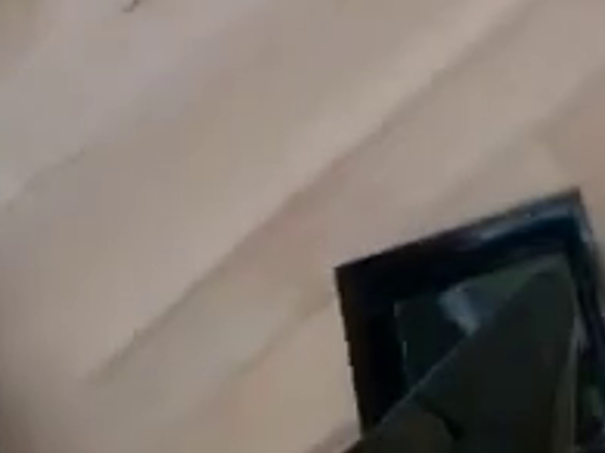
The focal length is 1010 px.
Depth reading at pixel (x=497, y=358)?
Around 3.2 inches.
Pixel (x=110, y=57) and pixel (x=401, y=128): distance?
Around 3.7 inches.
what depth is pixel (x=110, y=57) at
Around 12.0 inches.
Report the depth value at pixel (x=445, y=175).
Around 9.9 inches.
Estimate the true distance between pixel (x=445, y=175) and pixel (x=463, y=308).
Around 1.4 inches.
